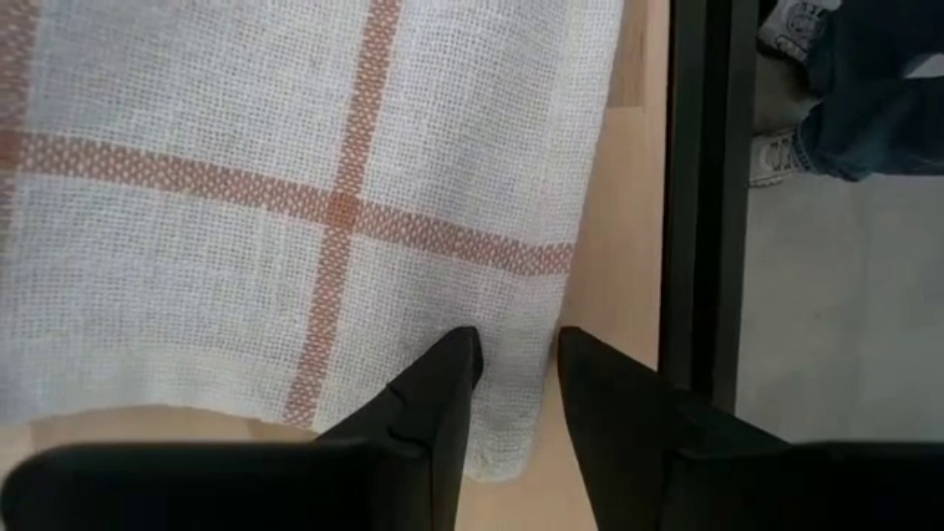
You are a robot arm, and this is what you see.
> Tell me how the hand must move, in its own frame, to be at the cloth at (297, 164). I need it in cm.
left: 5, up: 4, forward: 1
